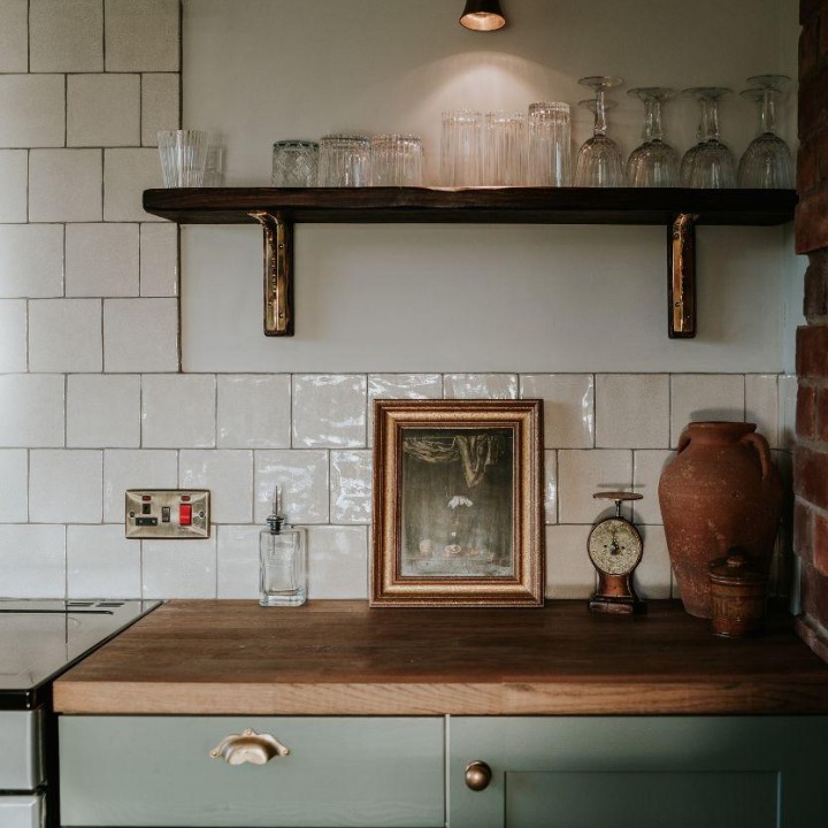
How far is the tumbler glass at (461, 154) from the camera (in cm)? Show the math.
Edge pixels: (462, 111), (460, 188)
Actual size ≈ 16.6 cm
Size in pixels = √((462 - 460)² + (188 - 111)²) = 77 px
Focal length ≈ 880 px
Distance from the camera = focal length · actual size / size in pixels = 880 · 16.6 / 77 = 189.7 cm
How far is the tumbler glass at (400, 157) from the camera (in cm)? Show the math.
Edge pixels: (371, 160), (423, 160)
Actual size ≈ 11.3 cm
Size in pixels = 423 - 371 = 52 px
Distance from the camera = focal length · actual size / size in pixels = 880 · 11.3 / 52 = 191.2 cm
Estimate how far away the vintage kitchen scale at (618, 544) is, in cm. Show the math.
Edge pixels: (614, 490), (614, 614)
Actual size ≈ 27.0 cm
Size in pixels = 614 - 490 = 124 px
Distance from the camera = focal length · actual size / size in pixels = 880 · 27.0 / 124 = 191.6 cm
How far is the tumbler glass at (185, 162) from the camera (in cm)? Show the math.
Edge pixels: (182, 129), (182, 188)
Actual size ≈ 12.6 cm
Size in pixels = 188 - 129 = 59 px
Distance from the camera = focal length · actual size / size in pixels = 880 · 12.6 / 59 = 187.9 cm
